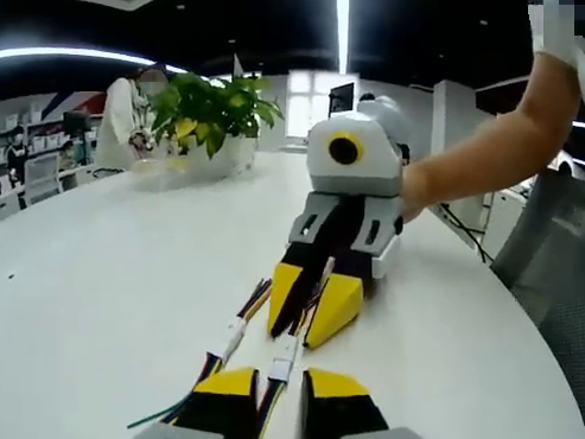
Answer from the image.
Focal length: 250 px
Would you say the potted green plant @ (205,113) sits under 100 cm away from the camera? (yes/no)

yes

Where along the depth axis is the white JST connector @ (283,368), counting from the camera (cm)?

~11.8 cm

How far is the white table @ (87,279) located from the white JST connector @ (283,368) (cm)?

~21.2 cm

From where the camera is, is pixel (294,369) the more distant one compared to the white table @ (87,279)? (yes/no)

no

